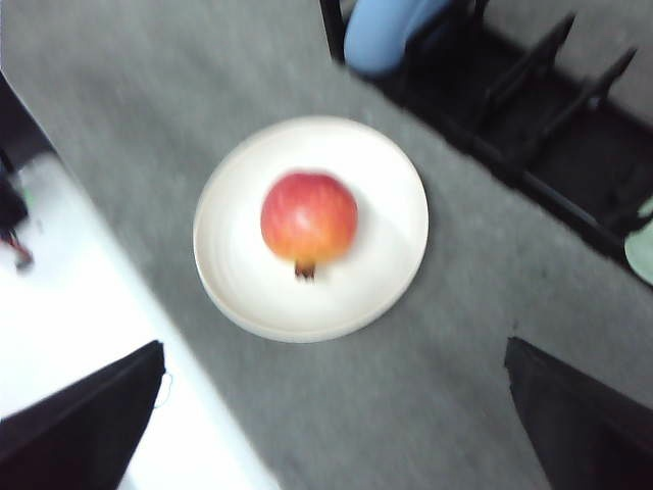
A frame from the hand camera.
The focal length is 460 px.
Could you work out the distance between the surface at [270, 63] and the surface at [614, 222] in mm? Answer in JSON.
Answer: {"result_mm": 362}
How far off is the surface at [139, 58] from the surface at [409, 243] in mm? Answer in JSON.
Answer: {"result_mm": 384}
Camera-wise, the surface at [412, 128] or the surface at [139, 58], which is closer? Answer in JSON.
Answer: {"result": "surface at [412, 128]"}
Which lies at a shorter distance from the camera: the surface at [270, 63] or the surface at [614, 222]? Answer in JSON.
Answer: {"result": "surface at [614, 222]"}
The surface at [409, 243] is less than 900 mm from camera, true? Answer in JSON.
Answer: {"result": true}
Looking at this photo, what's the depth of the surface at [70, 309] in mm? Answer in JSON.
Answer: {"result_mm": 418}
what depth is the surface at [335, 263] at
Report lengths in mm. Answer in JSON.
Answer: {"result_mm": 394}
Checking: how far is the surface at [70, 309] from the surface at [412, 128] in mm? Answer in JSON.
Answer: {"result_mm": 355}
